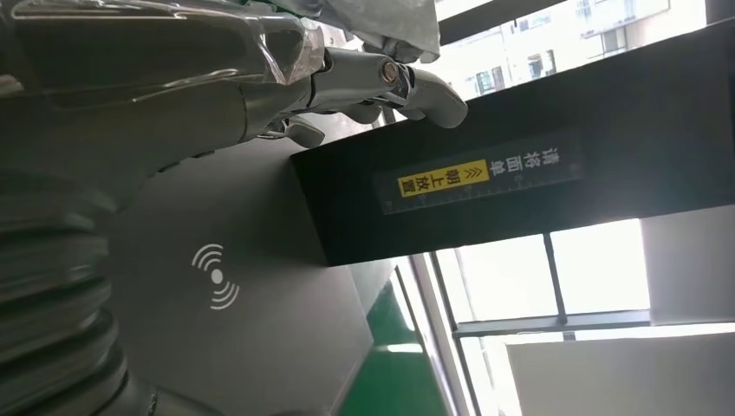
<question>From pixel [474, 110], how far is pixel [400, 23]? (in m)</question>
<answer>0.144 meters</answer>
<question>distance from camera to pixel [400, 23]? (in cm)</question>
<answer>25.5 centimeters</answer>
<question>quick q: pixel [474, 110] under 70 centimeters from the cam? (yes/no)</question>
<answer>Yes</answer>
